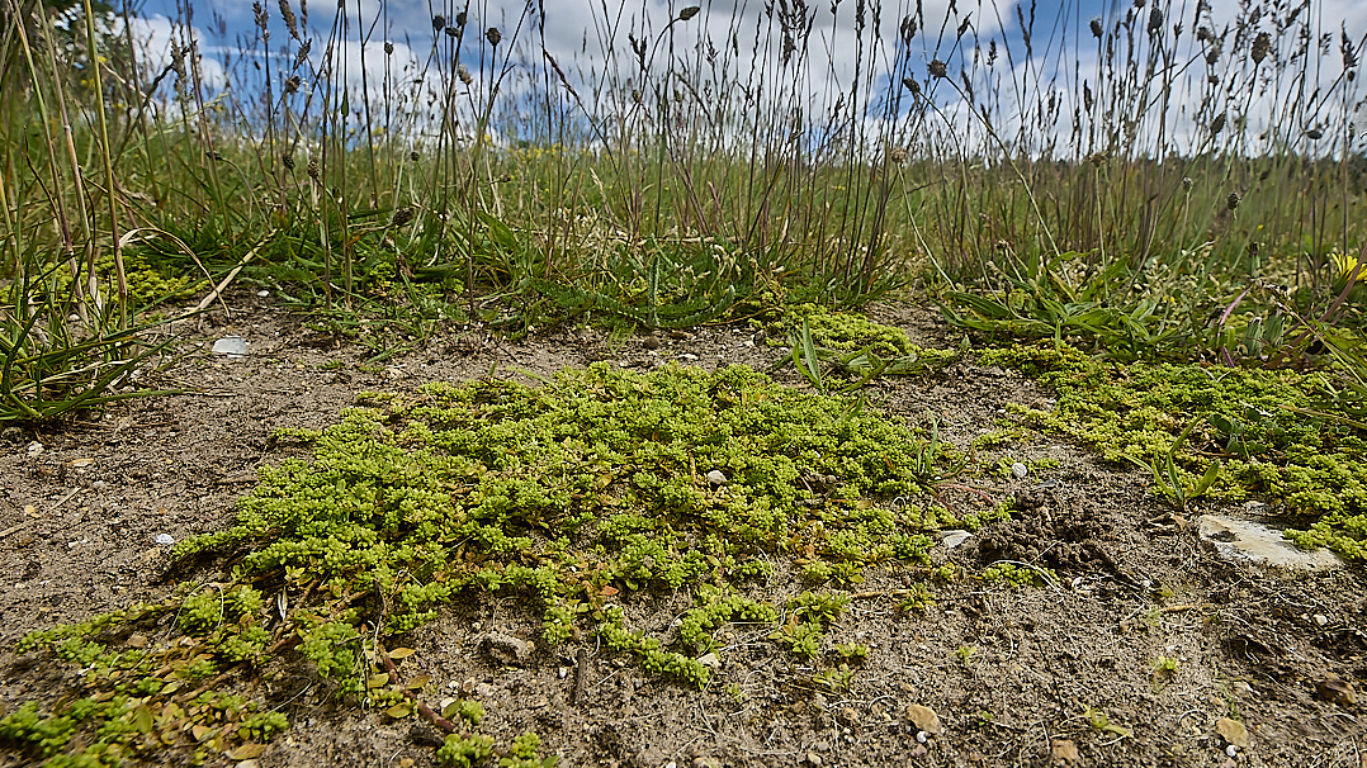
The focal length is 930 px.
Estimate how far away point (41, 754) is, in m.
0.19
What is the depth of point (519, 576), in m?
0.25
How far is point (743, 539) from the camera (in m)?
0.28
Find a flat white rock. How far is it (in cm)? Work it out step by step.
Pixel: (1259, 544)
Edges: (1195, 527), (1342, 565)
Size in pixels = √((1342 - 1195)² + (565 - 527)²) = 152 px
Physical size ≈ 4.4 cm
Depth = focal length · physical size / size in pixels = 930 · 4.4 / 152 = 26.9 cm
